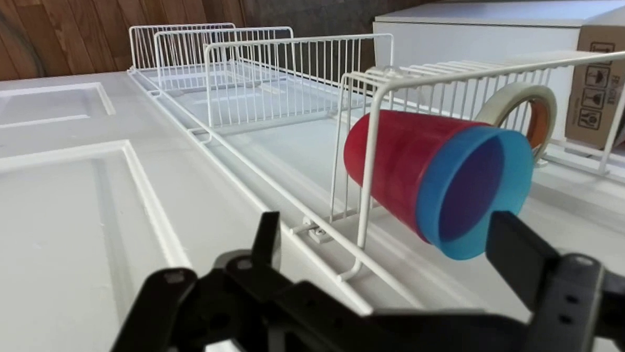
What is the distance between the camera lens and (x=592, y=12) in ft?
3.098

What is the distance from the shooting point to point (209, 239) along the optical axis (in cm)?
29.2

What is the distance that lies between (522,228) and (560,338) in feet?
0.219

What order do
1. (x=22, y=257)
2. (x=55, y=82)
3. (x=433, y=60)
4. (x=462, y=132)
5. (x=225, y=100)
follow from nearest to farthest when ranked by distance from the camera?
1. (x=462, y=132)
2. (x=22, y=257)
3. (x=225, y=100)
4. (x=55, y=82)
5. (x=433, y=60)

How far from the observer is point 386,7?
5.021 feet

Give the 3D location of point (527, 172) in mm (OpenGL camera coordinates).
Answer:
(148, 2, -265)

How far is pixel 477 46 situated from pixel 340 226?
1037 mm

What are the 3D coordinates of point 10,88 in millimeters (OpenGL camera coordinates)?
(-696, 201, -893)

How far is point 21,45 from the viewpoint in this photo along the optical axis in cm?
103.1

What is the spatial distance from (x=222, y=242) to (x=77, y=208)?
6.12 inches

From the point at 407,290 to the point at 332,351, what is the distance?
7.14 inches

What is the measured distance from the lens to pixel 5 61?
3.363 ft

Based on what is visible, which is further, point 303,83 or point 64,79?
point 64,79

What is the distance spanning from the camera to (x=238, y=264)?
0.113 m

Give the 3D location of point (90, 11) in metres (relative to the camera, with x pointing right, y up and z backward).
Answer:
(-0.617, 0.456, -1.076)

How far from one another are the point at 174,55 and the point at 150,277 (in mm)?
1224

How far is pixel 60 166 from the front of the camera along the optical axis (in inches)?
17.49

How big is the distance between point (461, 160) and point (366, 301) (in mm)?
104

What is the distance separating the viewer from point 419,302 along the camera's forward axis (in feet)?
0.782

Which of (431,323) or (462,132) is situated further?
(462,132)

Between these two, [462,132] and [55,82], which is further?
[55,82]

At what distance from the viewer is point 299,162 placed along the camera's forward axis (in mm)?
454

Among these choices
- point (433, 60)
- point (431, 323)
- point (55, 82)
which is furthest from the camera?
point (433, 60)
